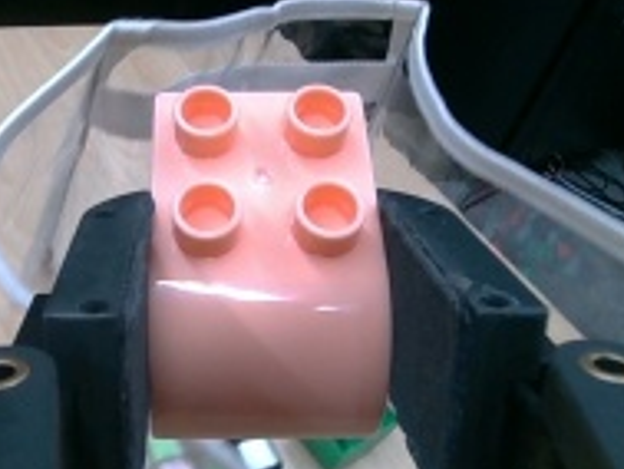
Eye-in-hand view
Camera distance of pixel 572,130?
The depth is 192.2 cm.
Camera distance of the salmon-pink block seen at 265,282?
The depth is 9.6 cm.
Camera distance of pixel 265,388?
The depth is 9.5 cm.
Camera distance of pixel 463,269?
The depth is 8.4 cm.
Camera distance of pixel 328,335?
The depth is 9.5 cm.
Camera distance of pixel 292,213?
The depth is 10.4 cm.
